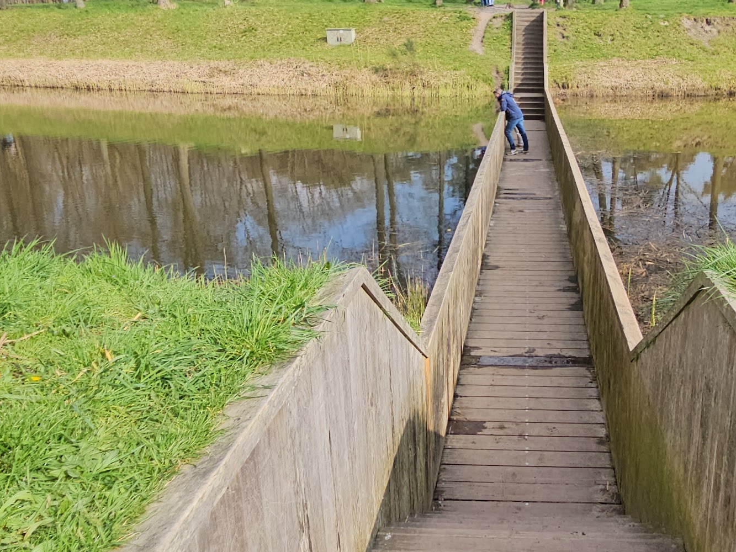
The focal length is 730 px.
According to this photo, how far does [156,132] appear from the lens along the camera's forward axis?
67.2 feet

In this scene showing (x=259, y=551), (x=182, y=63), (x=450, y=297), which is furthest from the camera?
(x=182, y=63)

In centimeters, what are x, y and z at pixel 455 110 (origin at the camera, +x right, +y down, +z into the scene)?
(312, -569, 2463)

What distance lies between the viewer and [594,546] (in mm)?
3831

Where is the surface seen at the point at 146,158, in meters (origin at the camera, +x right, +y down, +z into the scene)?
(-4.62, -2.59, 17.22)

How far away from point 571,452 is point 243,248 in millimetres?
6997

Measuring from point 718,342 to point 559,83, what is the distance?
25.0m

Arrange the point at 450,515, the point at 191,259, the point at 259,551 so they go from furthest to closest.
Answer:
the point at 191,259
the point at 450,515
the point at 259,551

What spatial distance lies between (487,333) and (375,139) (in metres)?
12.5

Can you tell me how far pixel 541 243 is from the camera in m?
10.3

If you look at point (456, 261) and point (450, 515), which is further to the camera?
point (456, 261)

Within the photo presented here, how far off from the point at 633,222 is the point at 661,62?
18078mm

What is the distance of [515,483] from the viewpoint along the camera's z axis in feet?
18.2

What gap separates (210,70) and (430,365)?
26.1 metres

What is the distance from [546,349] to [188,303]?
188 inches

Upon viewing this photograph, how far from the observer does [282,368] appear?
285 centimetres

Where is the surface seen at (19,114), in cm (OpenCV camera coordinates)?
(-978, -475, 2373)

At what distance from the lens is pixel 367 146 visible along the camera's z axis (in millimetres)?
18668

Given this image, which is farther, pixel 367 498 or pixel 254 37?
pixel 254 37

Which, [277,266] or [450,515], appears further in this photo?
[450,515]

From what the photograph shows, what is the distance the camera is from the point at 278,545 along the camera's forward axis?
8.62ft

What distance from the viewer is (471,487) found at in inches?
220

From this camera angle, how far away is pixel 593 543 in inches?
152
